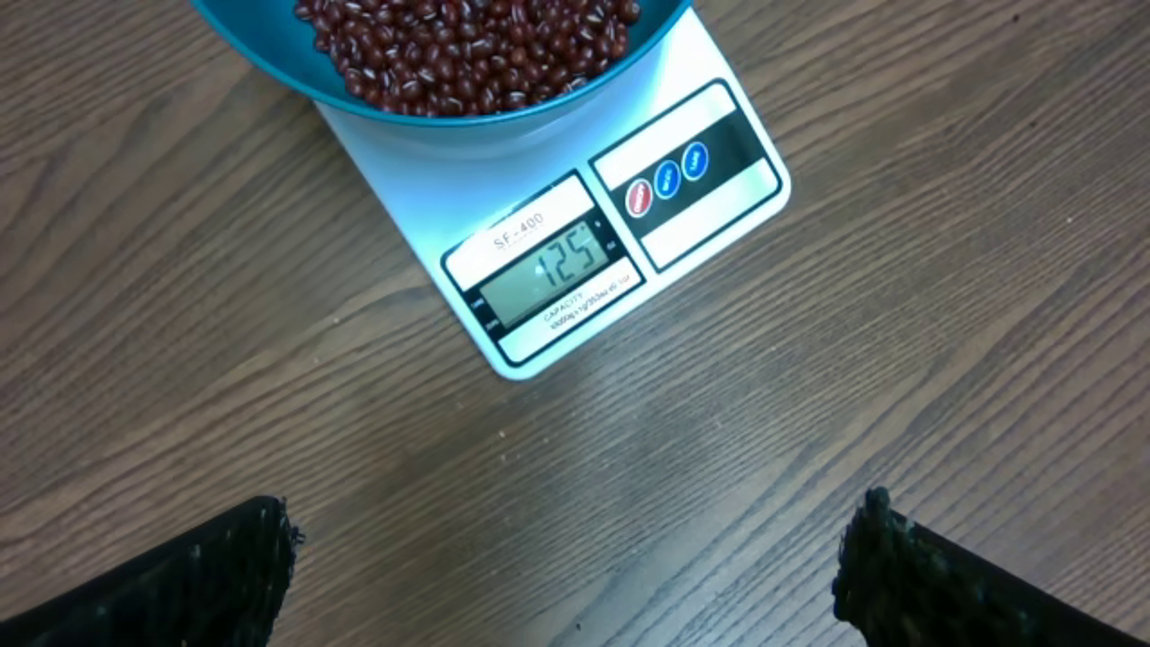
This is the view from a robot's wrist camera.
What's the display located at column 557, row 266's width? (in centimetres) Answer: 2.0
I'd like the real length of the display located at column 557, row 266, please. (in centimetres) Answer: 5.2
